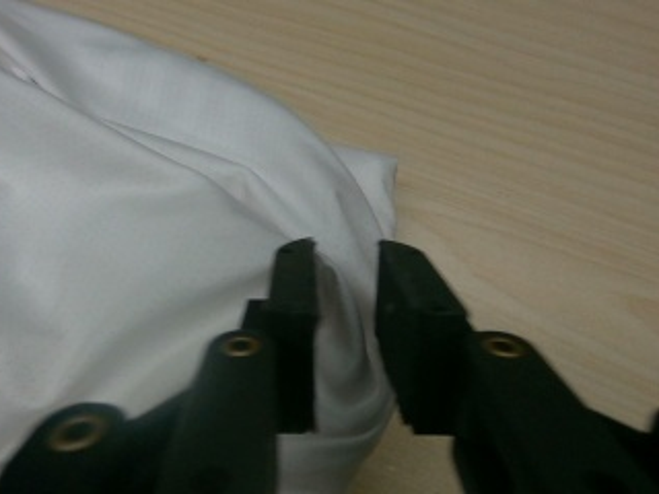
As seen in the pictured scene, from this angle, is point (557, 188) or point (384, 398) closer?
point (384, 398)

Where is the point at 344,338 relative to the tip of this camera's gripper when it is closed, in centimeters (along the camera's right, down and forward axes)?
(0.2, 2.3, 3.1)

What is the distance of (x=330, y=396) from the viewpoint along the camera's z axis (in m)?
0.133

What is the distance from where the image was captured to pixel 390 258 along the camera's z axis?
9.9 cm

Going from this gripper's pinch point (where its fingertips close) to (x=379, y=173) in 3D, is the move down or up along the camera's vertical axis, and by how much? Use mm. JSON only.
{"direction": "up", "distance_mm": 35}

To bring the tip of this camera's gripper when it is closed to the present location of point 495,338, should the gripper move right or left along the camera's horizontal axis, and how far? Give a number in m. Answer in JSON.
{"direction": "right", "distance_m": 0.025}

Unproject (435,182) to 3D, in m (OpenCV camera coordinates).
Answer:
(0.043, -0.027, 0.187)

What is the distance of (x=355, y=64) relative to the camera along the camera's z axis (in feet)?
0.691

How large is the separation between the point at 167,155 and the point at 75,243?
4.9 cm

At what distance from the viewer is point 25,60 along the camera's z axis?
188 millimetres

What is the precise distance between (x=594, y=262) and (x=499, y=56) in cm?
11.0

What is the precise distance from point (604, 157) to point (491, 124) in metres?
0.051

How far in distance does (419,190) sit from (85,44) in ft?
0.530

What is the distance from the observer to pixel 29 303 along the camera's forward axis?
0.510ft

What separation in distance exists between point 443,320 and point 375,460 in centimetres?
8.3

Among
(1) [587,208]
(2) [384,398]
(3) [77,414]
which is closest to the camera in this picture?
(3) [77,414]

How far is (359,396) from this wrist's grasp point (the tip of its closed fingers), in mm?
47

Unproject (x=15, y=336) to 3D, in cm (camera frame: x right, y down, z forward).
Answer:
(-11.0, 3.1, 15.0)

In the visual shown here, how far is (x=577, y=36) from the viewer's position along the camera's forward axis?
233 millimetres

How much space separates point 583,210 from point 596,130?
0.148ft

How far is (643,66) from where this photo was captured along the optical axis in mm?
228

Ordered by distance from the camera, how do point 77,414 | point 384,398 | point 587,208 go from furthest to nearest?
point 587,208, point 384,398, point 77,414

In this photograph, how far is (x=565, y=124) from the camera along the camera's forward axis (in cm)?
20.7

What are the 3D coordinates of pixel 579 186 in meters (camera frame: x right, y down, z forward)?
(0.105, -0.026, 0.193)

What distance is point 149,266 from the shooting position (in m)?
0.159

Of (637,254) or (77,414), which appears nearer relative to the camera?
(77,414)
